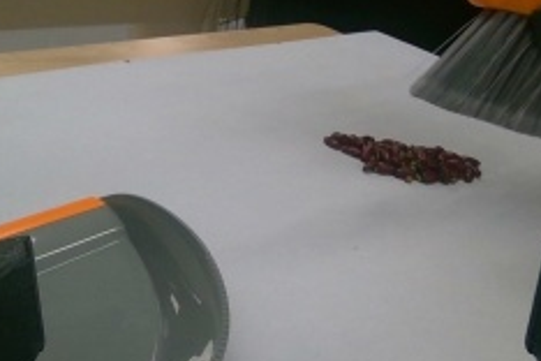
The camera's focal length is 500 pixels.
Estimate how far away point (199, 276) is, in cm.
20.6
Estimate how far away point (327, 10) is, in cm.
127.6
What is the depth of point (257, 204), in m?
0.297
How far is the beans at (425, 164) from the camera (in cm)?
38.0
